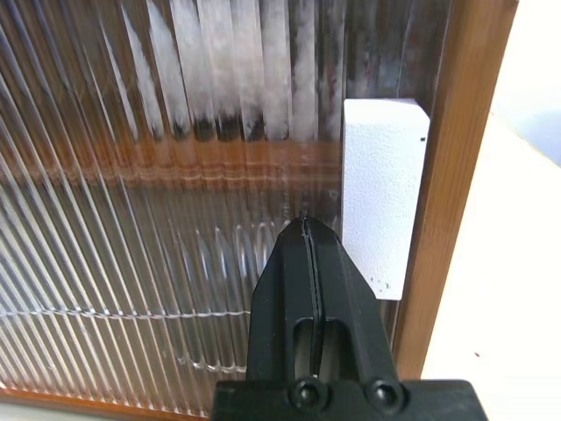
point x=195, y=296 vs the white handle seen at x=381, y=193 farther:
point x=195, y=296
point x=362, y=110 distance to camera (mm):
81
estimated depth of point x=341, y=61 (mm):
82
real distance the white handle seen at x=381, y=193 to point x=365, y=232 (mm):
12
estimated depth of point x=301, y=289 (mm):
72
